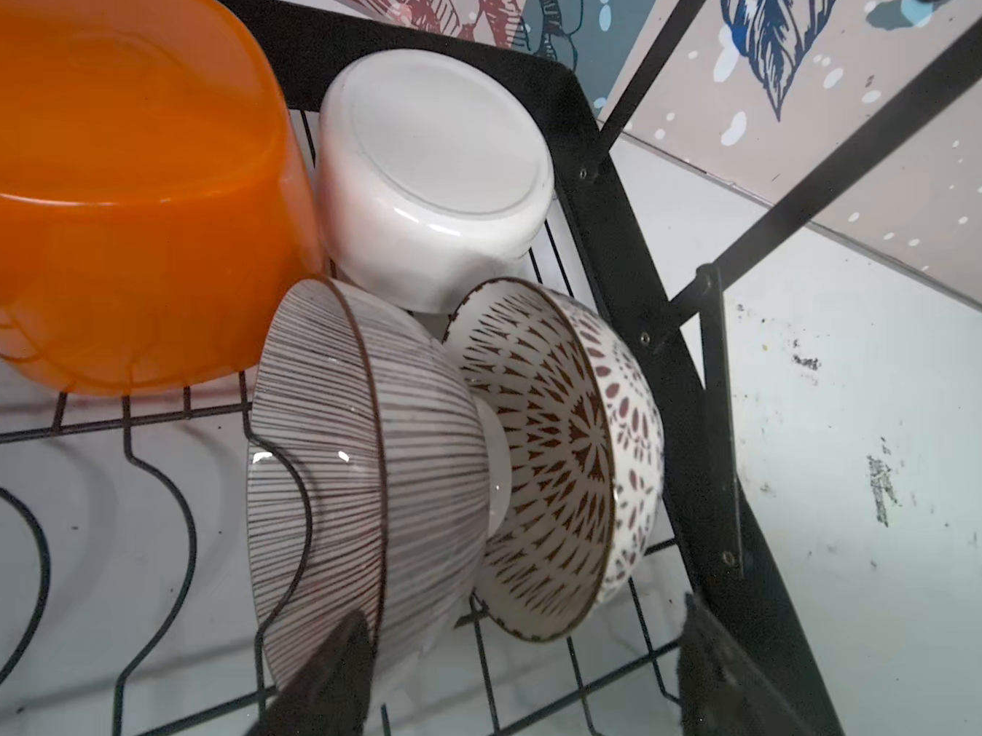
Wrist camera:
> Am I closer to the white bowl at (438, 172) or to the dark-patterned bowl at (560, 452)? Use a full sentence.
For the white bowl at (438, 172) versus the dark-patterned bowl at (560, 452), the item nearer the tool tip is the dark-patterned bowl.
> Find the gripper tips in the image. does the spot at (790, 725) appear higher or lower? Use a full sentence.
In the image, the spot at (790, 725) appears lower than the gripper tips.
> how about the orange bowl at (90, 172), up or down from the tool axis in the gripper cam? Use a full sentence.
In this camera frame, the fingers aim at the orange bowl at (90, 172) once they move up.
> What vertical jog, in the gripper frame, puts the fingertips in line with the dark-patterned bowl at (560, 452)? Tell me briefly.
Move 1.4 in down.
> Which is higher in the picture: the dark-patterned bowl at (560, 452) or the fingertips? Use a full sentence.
The dark-patterned bowl at (560, 452) is higher in the picture.
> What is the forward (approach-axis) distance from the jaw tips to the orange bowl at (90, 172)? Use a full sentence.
To be level with the orange bowl at (90, 172), the gripper must still advance 2.6 in.
